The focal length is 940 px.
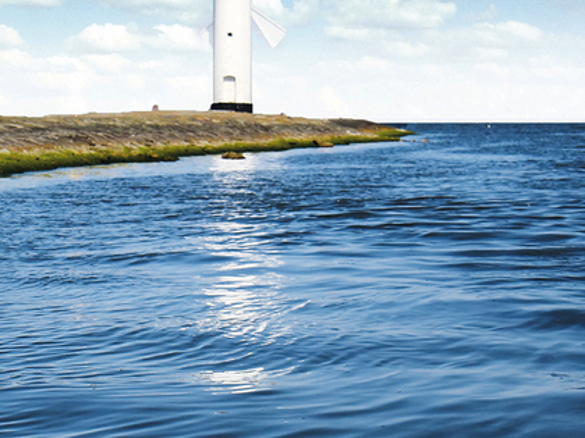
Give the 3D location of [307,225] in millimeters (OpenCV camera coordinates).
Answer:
(336, 170, 23533)

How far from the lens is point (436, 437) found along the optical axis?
7071 millimetres

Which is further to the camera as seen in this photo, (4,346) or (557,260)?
(557,260)

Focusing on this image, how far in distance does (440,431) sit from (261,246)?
12.3 m

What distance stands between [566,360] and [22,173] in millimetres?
40777

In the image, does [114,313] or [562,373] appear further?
[114,313]

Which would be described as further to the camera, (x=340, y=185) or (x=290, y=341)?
(x=340, y=185)

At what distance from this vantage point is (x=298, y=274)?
15.7m

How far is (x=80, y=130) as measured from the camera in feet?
218

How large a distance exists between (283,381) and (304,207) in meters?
19.9

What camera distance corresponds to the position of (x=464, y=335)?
10830 mm

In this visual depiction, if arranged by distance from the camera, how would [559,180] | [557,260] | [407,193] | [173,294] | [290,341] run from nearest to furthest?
[290,341] < [173,294] < [557,260] < [407,193] < [559,180]

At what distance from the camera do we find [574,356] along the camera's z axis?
9.85 metres

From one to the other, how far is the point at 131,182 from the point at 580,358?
104 feet

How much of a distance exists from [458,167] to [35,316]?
42878mm

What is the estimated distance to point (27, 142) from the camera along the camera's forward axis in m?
56.5

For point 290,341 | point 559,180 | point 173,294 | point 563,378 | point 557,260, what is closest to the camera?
point 563,378

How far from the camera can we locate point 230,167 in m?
53.5

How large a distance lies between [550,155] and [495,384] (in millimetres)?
64525

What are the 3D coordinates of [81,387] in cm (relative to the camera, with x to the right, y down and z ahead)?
(-194, 155, 851)

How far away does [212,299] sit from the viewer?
13.2 metres

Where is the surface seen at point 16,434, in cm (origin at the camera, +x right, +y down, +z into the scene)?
(-211, 166, 702)

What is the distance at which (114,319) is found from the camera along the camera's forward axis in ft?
38.7
